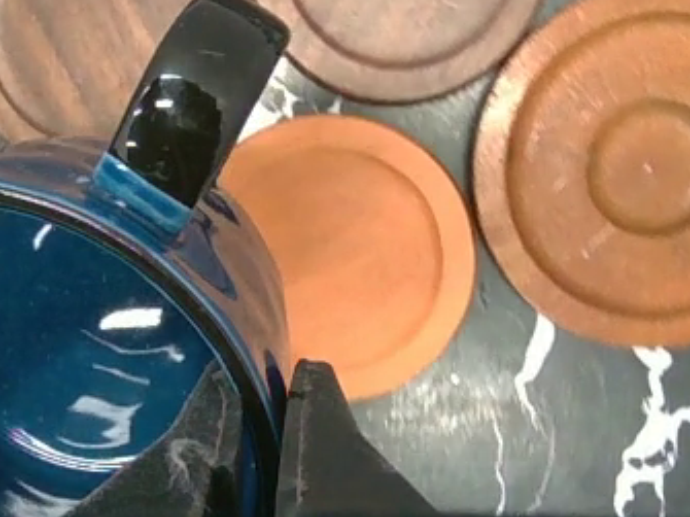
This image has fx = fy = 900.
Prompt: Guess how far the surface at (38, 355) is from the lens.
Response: 167 millimetres

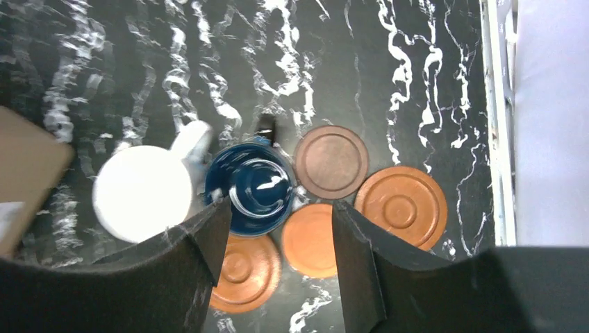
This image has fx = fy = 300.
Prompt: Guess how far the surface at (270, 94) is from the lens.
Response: 372 millimetres

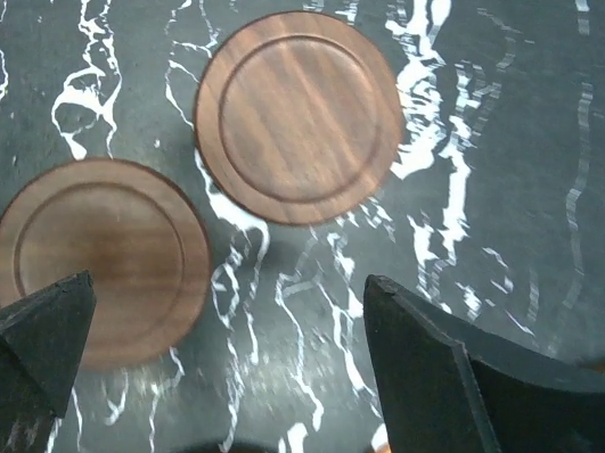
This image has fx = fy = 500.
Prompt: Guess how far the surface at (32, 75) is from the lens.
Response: 190 millimetres

